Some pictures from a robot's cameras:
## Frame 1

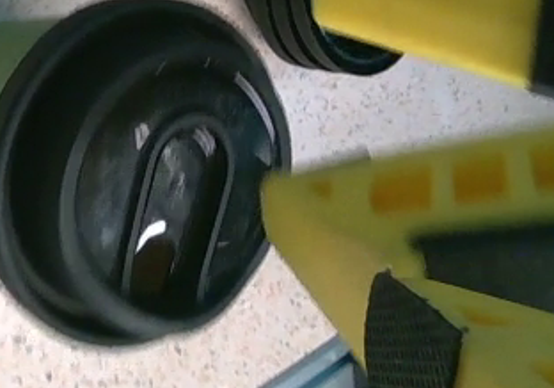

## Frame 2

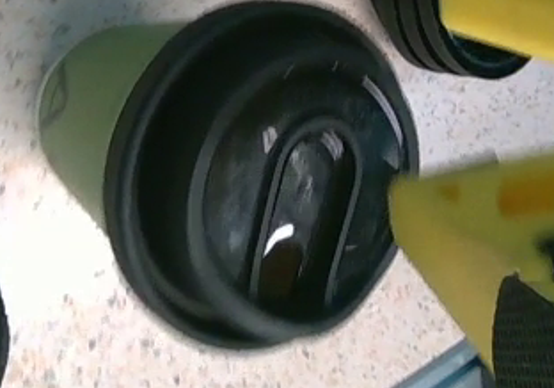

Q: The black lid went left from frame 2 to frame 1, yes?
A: Yes
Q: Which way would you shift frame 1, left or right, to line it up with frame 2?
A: Right
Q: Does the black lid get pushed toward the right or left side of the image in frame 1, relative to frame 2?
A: Left
